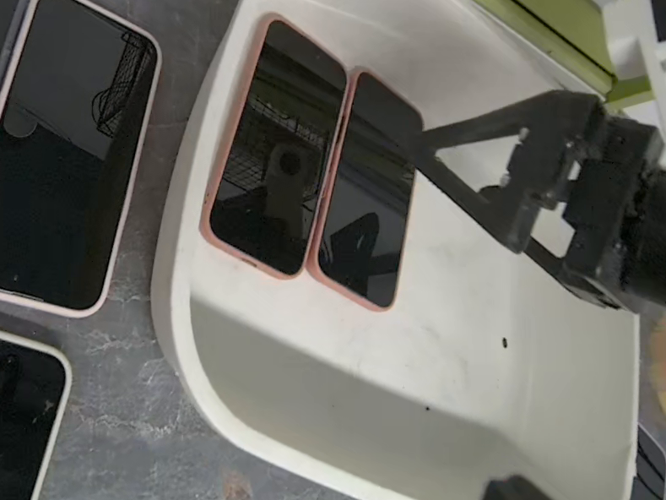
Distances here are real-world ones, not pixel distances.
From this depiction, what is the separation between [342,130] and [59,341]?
22.1 centimetres

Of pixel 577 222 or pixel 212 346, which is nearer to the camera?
pixel 577 222

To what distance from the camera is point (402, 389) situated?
409 millimetres

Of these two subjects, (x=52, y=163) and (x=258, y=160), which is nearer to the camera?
(x=52, y=163)

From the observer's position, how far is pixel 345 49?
392 mm

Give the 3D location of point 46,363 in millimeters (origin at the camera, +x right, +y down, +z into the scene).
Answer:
(-132, 49, 246)

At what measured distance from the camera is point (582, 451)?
0.449 m

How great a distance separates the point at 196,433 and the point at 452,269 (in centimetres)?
23.2

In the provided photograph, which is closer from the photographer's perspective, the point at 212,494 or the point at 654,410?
the point at 212,494

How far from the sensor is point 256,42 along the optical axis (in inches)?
13.56

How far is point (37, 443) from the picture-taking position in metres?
0.242

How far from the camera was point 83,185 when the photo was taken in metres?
0.264

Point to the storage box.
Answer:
(391, 459)

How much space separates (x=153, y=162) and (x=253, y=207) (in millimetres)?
65

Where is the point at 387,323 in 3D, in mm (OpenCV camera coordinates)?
(31, 44, 404)

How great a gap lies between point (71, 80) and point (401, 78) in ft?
0.799

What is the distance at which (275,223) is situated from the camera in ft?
1.122

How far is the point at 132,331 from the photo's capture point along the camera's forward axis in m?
0.286
